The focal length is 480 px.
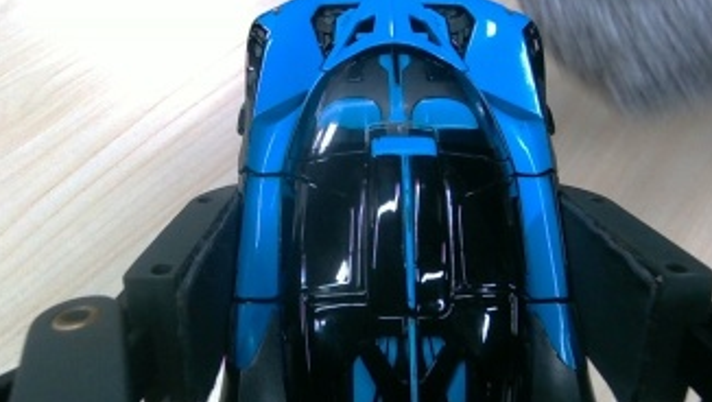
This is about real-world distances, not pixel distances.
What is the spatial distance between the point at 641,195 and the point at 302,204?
0.589 feet

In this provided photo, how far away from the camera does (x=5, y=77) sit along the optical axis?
23.0cm

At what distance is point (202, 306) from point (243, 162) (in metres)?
0.03

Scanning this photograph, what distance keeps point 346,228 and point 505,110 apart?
3.9cm

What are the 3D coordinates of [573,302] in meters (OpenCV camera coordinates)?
(0.036, 0.017, 0.080)

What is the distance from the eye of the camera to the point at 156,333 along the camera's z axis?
0.06m

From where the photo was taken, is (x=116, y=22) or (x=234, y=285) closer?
(x=234, y=285)

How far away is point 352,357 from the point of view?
0.07 metres

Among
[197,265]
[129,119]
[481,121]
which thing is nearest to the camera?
[197,265]

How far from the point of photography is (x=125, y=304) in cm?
6.3

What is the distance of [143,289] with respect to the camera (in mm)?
61

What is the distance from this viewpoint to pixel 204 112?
0.726 ft

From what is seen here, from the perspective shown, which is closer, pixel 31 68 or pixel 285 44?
pixel 285 44

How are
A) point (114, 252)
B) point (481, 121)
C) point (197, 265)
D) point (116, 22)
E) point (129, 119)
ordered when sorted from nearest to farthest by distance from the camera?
point (197, 265), point (481, 121), point (114, 252), point (129, 119), point (116, 22)

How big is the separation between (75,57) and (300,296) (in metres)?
0.23

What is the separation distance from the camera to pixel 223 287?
0.08 metres

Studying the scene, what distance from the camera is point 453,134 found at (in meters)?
0.09

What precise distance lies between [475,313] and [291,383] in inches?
1.16

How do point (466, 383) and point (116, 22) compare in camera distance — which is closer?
point (466, 383)

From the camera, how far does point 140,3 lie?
0.25 meters

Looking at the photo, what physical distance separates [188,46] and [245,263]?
19.5cm

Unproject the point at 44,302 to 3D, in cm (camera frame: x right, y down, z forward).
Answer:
(-12.0, 3.9, 18.2)

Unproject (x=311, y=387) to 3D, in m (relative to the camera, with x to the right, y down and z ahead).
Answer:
(-0.007, 0.028, 0.071)
